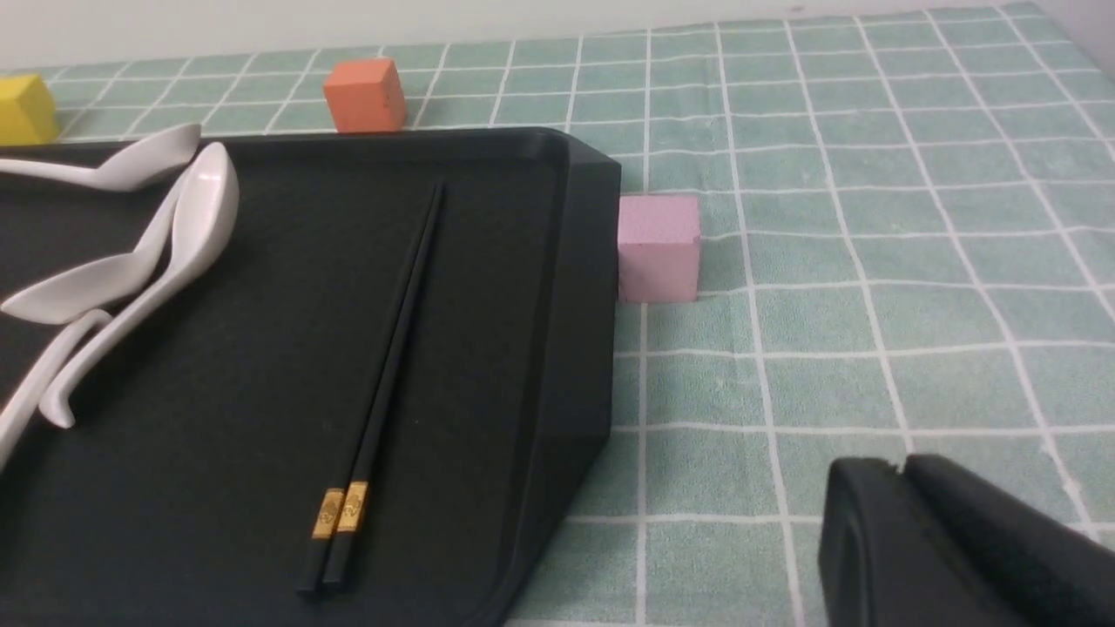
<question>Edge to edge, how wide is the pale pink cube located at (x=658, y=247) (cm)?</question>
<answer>3.4 cm</answer>
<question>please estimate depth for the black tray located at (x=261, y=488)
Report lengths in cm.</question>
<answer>29.5 cm</answer>
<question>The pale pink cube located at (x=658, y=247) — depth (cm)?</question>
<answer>33.1 cm</answer>
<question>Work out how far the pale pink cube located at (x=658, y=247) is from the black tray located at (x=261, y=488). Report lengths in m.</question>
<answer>0.182 m</answer>
